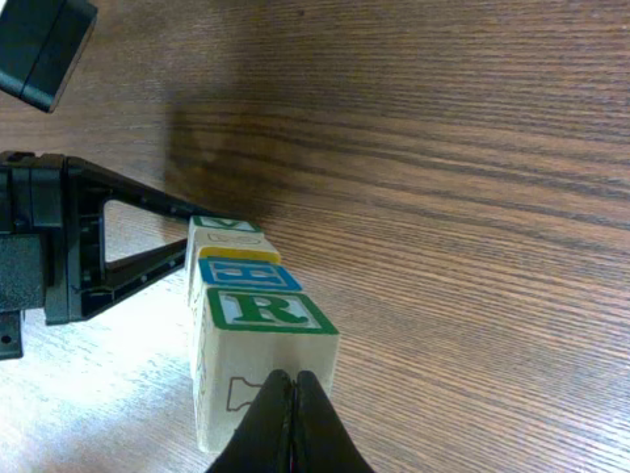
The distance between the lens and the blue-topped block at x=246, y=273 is 5.1 inches.
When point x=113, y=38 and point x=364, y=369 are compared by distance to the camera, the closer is point x=364, y=369.
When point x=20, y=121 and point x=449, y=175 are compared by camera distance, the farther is point x=20, y=121.
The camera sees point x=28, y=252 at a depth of 5.3 inches.
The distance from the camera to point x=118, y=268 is 7.6 inches.
